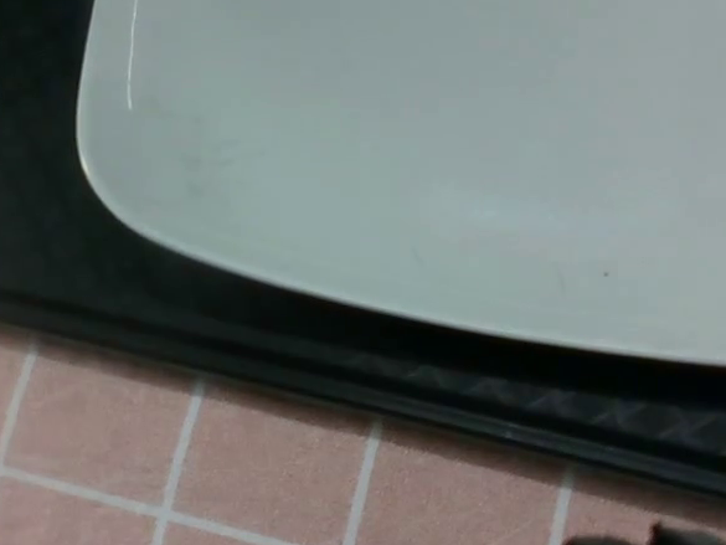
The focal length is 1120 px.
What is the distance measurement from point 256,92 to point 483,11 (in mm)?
65

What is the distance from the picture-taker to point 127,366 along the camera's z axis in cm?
30.4

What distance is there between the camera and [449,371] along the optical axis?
29.7 centimetres

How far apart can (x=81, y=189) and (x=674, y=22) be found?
0.17m

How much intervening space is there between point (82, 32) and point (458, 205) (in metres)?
0.12

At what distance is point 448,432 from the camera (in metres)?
0.29

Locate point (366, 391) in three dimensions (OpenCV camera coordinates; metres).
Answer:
(0.001, 0.031, 0.291)

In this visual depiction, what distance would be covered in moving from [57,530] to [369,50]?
157 mm

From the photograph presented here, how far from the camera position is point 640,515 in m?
0.29

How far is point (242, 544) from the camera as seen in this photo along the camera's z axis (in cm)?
29.2

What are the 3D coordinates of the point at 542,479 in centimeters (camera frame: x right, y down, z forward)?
(4.6, 5.3, 29.3)

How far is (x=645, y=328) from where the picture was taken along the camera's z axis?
28.6 cm

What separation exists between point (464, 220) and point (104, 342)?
102 millimetres

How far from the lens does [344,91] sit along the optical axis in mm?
315

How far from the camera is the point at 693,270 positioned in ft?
0.98

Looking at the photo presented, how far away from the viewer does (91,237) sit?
1.016 feet

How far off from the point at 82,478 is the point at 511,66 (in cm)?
16.1

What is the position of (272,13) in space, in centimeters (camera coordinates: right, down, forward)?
(-2.6, -7.3, 32.2)
